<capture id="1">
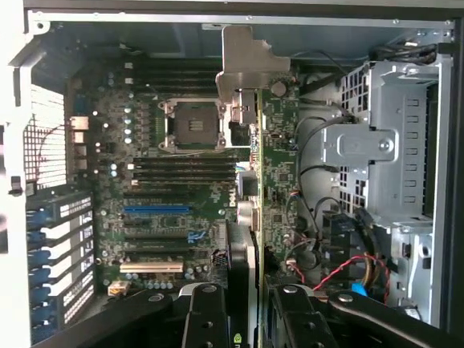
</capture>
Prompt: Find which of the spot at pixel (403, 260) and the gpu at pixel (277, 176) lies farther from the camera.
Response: The gpu at pixel (277, 176)

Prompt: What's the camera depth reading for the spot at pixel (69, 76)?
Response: 0.374 m

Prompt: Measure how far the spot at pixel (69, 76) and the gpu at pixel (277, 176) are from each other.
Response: 0.293 m

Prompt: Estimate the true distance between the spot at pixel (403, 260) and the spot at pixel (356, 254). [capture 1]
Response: 0.053 m

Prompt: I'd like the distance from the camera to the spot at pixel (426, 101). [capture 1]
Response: 0.366 m

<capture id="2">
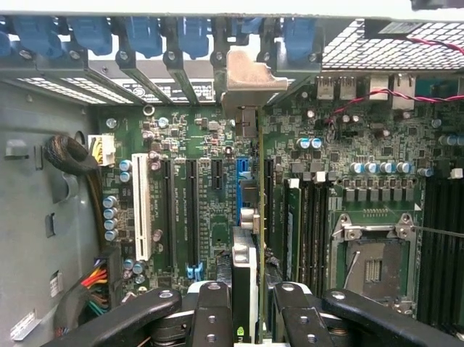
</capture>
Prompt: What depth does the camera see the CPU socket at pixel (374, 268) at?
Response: 0.249 m

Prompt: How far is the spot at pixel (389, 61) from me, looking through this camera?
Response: 0.178 m

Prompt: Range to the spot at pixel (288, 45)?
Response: 0.114 m

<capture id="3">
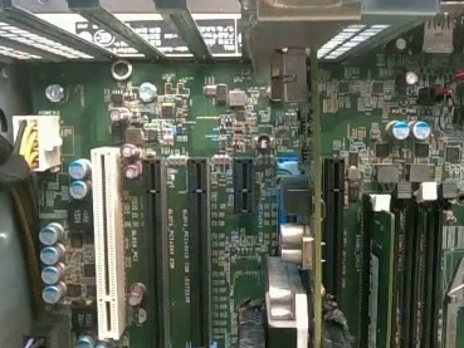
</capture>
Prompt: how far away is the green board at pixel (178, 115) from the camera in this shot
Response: 0.227 m

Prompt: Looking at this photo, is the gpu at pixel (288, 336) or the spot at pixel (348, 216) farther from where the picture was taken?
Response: The spot at pixel (348, 216)

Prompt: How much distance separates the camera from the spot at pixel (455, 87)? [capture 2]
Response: 0.230 m

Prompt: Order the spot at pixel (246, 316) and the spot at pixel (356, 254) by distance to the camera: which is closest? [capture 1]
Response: The spot at pixel (246, 316)

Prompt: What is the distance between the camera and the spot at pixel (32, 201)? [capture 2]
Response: 0.159 m

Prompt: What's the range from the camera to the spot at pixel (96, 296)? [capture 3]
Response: 0.236 m

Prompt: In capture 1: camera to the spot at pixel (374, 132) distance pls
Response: 0.365 m

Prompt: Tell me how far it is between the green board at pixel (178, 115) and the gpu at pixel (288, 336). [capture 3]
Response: 0.126 m

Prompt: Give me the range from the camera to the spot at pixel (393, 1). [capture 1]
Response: 0.357 m

